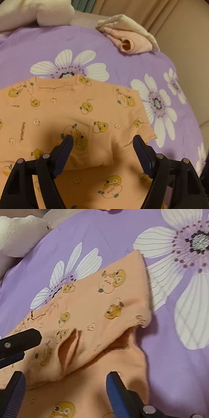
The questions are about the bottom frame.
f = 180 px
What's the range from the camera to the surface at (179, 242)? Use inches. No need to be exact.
9 in.
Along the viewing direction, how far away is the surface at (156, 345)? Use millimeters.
I'd say 160 mm.
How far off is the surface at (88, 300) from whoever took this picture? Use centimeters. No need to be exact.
It's roughly 27 cm from the lens.
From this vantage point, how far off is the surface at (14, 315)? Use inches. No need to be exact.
The depth is 18 in.
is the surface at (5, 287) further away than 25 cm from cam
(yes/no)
Yes.
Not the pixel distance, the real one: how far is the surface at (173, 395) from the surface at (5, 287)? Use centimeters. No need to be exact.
Looks like 60 cm.
